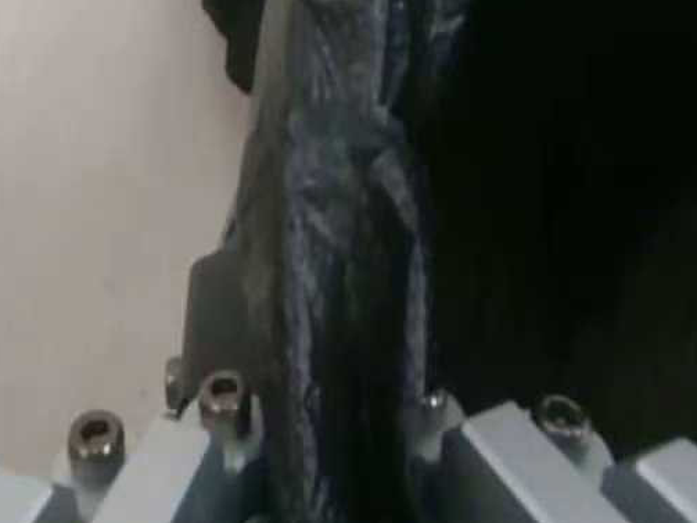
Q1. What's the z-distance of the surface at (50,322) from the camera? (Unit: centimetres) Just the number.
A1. 45.5

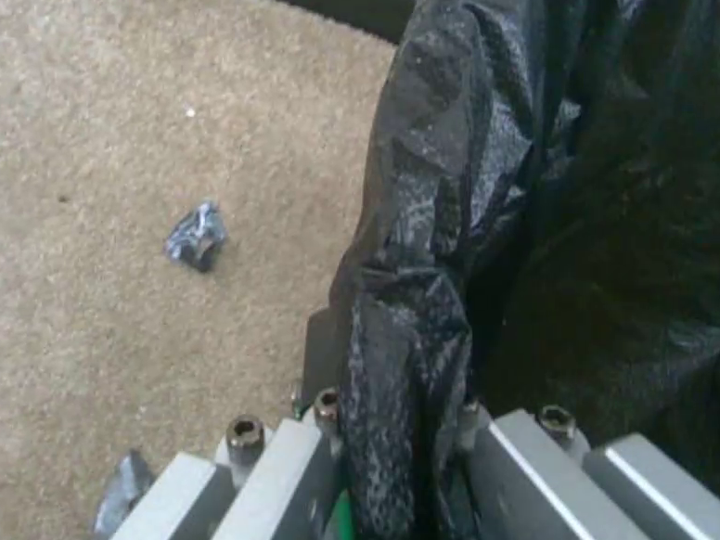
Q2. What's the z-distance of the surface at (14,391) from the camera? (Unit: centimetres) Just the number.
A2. 28.5

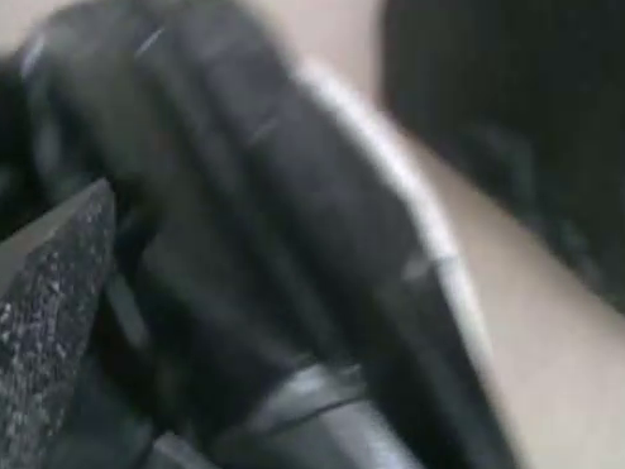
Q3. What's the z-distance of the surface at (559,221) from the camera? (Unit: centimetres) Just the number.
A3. 42.2

